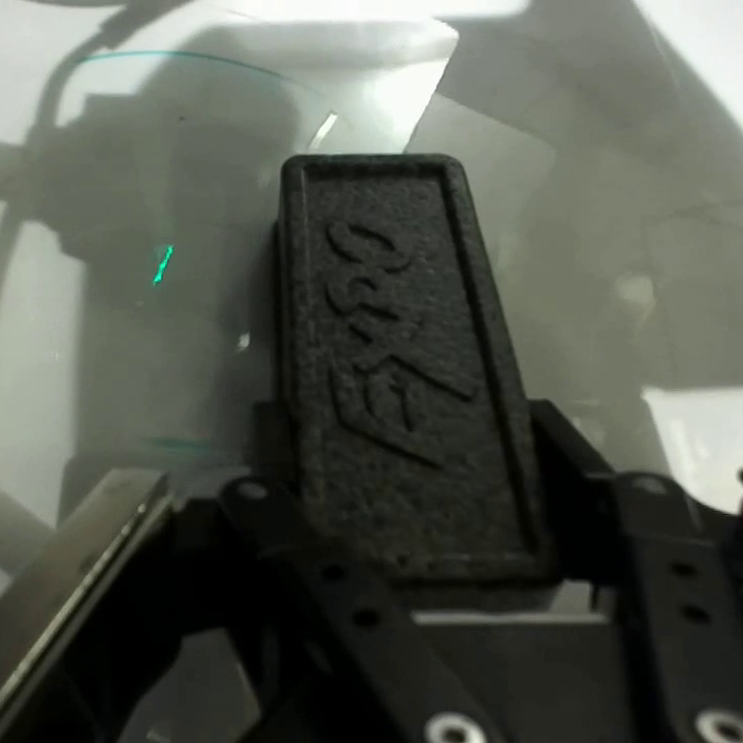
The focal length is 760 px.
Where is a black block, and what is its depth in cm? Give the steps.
Position in the image: (394, 330)
Endpoints: (282, 395), (513, 353)
Size in the image = √((513 − 282)² + (395 − 353)²) = 235 px
Actual size ≈ 4.8 cm
Depth = focal length × actual size ÷ size in the image = 760 × 4.8 ÷ 235 = 15.5 cm
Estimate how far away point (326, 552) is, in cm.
9.9
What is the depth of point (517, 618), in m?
0.096
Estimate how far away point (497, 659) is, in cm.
8.9
